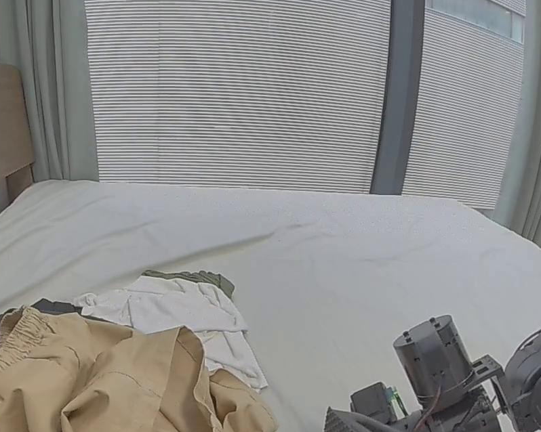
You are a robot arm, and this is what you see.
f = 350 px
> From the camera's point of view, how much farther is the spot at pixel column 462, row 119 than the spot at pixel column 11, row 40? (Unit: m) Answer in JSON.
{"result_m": 0.75}
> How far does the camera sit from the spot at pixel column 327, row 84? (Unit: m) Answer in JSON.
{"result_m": 1.60}
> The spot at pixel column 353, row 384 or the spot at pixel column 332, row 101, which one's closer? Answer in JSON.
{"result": "spot at pixel column 353, row 384"}
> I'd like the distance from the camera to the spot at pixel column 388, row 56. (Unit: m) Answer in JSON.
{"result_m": 1.64}
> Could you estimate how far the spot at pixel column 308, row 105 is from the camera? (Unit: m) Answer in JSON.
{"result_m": 1.60}
